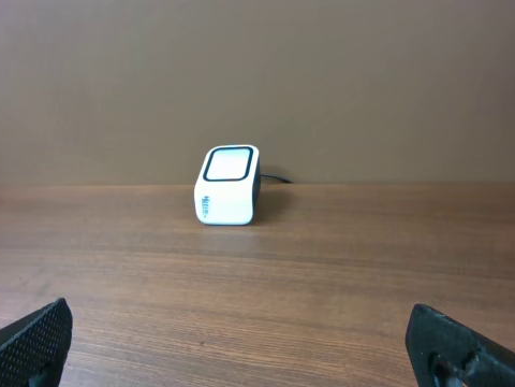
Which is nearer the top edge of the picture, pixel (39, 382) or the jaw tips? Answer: the jaw tips
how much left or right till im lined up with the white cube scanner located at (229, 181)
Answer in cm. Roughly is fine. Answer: left by 2
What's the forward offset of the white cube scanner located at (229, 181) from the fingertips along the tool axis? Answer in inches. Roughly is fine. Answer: 16
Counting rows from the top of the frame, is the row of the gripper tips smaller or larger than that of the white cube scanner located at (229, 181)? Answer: larger
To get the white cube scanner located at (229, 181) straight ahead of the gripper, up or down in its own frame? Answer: down
